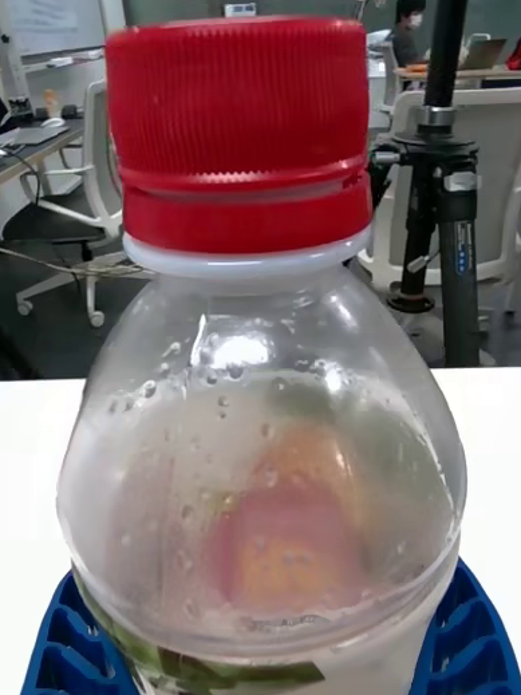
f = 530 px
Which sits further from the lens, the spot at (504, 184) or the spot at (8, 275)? the spot at (8, 275)
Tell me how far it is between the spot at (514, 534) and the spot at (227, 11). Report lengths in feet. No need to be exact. 22 feet
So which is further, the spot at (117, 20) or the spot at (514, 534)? the spot at (117, 20)
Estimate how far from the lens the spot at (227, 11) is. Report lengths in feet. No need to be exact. 19 feet
